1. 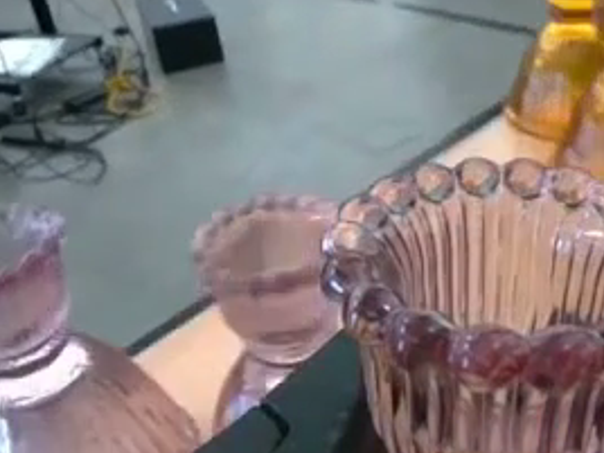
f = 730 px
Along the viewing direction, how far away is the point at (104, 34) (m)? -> Roughly 3.44 meters
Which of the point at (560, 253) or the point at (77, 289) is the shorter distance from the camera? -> The point at (560, 253)
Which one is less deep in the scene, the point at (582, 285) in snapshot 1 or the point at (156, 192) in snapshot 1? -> The point at (582, 285) in snapshot 1
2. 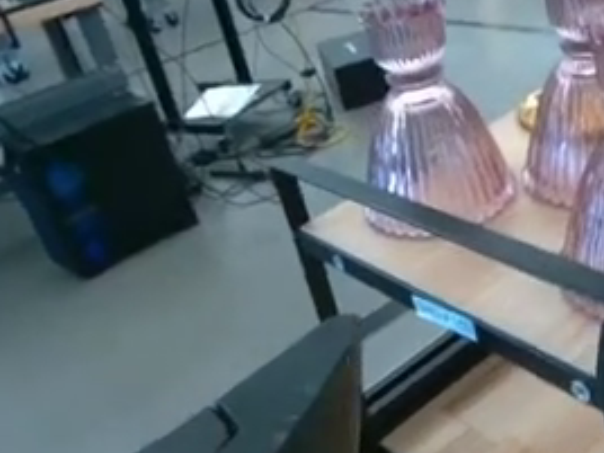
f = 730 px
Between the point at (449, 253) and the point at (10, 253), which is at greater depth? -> The point at (10, 253)
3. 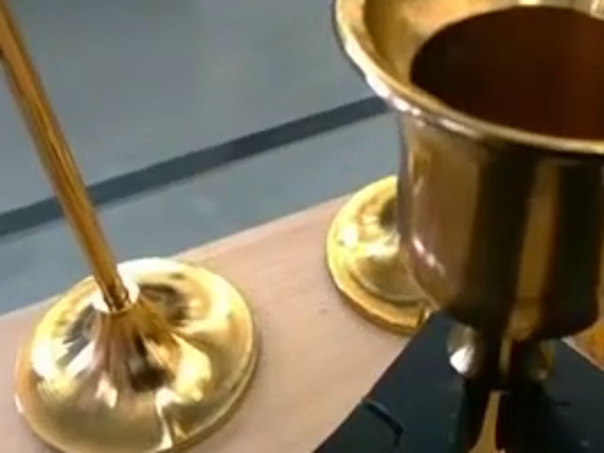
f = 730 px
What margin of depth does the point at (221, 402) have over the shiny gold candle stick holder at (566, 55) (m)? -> Roughly 0.13 meters
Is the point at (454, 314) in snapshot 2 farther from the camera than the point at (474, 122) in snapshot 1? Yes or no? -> No
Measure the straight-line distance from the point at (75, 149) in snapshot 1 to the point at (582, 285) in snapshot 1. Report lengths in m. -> Roughly 2.80 meters
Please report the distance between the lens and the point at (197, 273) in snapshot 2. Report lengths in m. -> Roughly 2.32 meters
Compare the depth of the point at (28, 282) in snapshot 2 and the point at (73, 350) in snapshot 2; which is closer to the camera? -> The point at (73, 350) in snapshot 2
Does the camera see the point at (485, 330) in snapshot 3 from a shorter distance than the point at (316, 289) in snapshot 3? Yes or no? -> Yes
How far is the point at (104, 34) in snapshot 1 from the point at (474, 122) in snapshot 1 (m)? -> Roughly 1.82 meters
